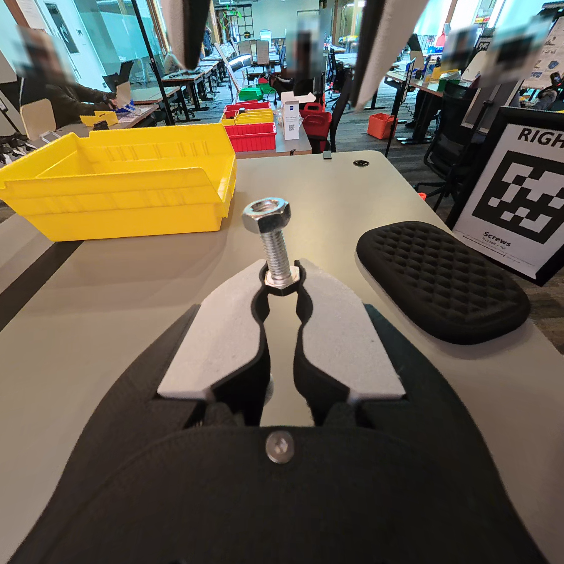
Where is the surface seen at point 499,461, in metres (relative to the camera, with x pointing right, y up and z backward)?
(0.153, -0.126, -0.167)

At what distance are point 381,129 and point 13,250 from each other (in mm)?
4663

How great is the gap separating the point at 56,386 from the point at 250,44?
6190 millimetres

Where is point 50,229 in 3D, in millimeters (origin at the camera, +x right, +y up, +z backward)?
(-344, 78, -353)

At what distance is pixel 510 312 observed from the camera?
231mm

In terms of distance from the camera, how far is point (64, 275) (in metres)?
0.324

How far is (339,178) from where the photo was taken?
0.486 meters

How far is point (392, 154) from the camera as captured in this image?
3448 millimetres

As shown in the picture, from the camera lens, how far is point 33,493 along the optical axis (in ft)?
0.548

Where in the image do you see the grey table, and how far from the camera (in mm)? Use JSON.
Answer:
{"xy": [152, 290], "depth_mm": 297}

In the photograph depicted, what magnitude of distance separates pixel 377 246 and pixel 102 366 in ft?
1.086

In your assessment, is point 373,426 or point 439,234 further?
point 439,234

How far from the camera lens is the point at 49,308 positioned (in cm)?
28.5

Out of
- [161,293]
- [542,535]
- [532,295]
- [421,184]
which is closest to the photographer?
[542,535]

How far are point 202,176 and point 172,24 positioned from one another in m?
0.262

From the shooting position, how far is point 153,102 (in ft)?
10.888

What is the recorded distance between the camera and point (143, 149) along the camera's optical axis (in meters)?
0.452

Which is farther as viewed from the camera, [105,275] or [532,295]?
[532,295]
